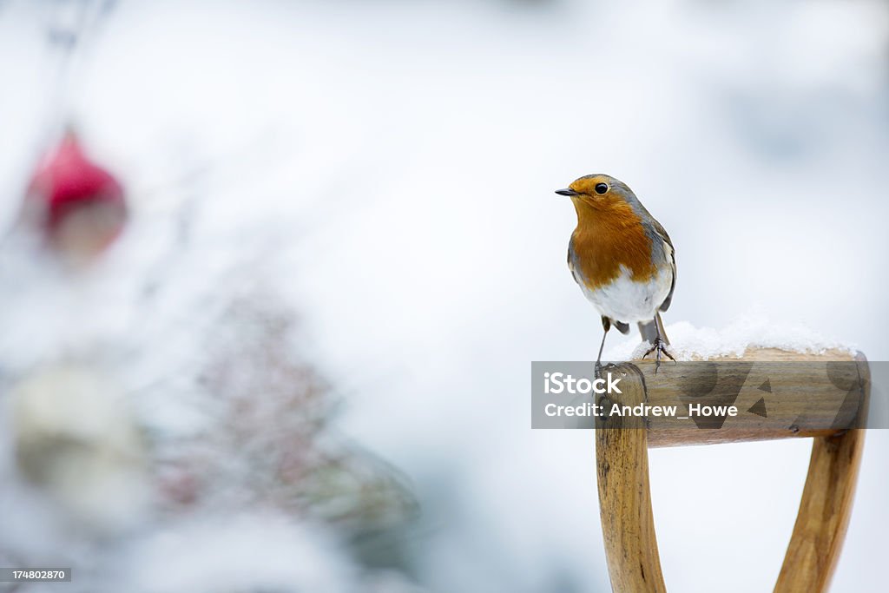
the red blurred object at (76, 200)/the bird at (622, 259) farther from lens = red blurred object
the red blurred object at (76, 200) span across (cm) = 7.0
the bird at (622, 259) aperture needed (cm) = 5.3
